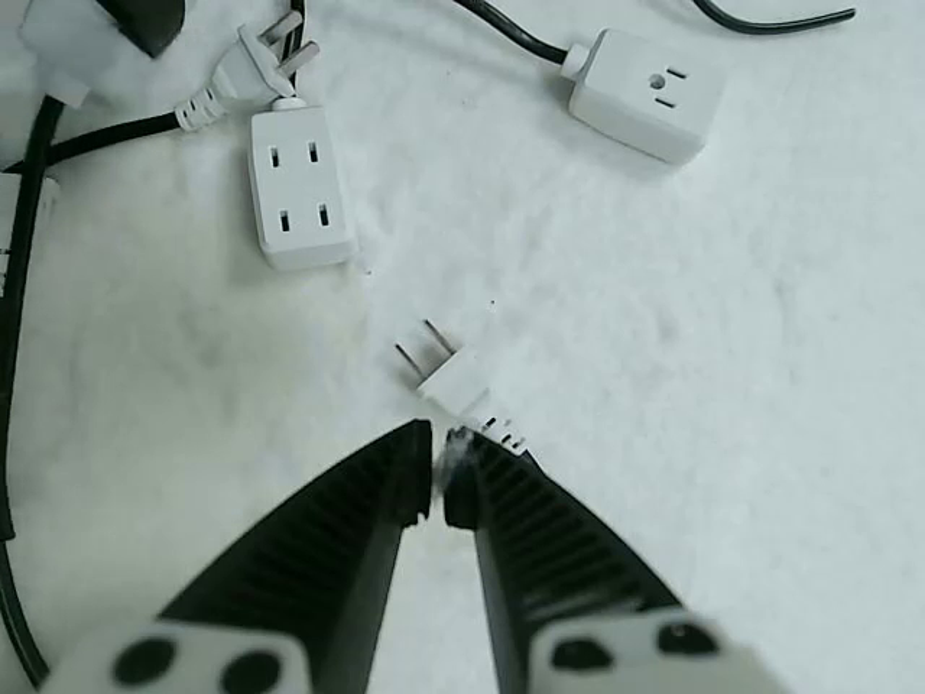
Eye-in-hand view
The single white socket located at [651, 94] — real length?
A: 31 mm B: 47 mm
B

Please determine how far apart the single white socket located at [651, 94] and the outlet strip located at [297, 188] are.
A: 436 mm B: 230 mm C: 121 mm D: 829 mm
C

